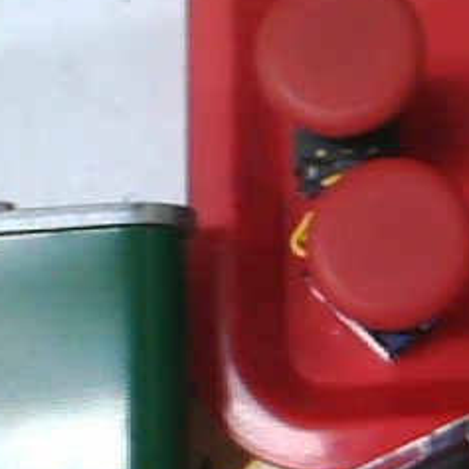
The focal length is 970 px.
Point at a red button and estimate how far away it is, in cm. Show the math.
Location: (339, 56)
Edge pixels: (256, 54), (422, 54)
Size in the image = 422 − 256 = 166 px
Physical size ≈ 3.7 cm
Distance from the camera = focal length × physical size ÷ size in the image = 970 × 3.7 ÷ 166 = 21.6 cm
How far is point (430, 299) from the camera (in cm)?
20.9
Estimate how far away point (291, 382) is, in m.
0.267
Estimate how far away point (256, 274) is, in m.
0.265
